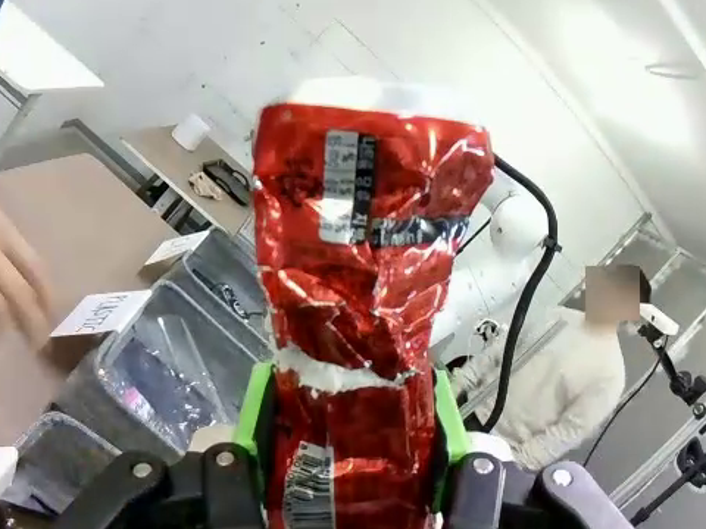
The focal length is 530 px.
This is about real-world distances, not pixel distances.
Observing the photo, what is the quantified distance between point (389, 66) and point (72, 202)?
9.920 feet

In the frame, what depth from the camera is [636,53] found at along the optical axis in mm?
2306

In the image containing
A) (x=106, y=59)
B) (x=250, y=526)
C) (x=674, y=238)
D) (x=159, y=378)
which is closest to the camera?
(x=250, y=526)

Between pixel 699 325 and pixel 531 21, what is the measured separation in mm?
2168

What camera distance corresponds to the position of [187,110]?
11.730 ft

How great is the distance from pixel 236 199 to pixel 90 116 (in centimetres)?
201.6

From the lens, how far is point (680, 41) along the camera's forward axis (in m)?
1.904

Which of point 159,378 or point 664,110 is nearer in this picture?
point 159,378

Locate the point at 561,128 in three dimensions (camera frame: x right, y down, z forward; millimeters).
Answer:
(1549, -999, 3665)

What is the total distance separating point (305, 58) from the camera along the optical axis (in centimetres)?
349.0

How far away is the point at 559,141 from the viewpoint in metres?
3.695

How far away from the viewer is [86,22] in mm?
2682

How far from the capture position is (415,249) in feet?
0.339

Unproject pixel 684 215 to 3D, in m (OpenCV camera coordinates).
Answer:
(2.287, -0.339, 3.172)

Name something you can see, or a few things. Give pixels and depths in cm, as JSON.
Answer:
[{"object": "crushed red can", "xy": [355, 348], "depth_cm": 10.6}]

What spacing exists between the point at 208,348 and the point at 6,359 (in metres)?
0.314

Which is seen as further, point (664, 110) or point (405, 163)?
point (664, 110)

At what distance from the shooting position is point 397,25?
343.3cm
